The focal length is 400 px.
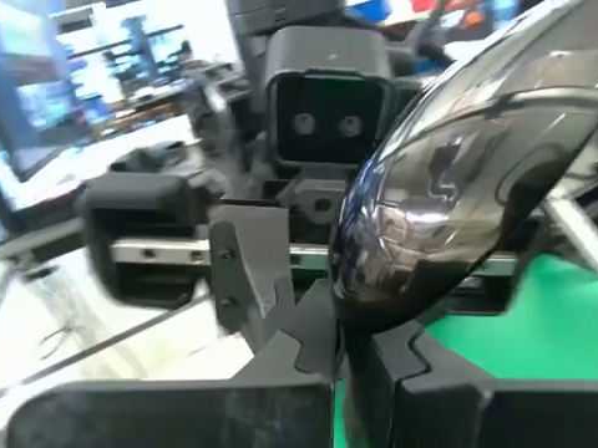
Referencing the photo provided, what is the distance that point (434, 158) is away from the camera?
2.49 inches

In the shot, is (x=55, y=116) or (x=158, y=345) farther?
(x=158, y=345)

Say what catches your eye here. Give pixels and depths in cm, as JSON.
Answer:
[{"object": "dark shiny metal spoon", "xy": [480, 162], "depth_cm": 5.9}]

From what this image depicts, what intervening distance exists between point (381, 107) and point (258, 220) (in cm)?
6.7

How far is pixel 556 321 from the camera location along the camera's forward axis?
473mm

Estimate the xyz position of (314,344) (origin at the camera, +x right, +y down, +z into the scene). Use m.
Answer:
(0.003, 0.020, 0.068)

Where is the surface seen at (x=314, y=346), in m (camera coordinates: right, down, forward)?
(0.003, 0.021, 0.068)

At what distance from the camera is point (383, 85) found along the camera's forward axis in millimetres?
156

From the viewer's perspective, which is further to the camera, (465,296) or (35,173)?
(35,173)

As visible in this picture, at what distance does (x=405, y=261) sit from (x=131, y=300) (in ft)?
0.51

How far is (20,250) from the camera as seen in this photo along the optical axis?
2.712 feet

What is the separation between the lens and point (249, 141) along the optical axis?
0.892 ft

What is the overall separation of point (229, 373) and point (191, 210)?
40.6cm

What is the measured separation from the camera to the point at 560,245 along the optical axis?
0.59 m

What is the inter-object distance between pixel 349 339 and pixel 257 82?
168mm

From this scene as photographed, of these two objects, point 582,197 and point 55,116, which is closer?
point 582,197

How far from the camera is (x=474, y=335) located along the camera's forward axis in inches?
19.30

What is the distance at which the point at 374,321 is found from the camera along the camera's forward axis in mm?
75
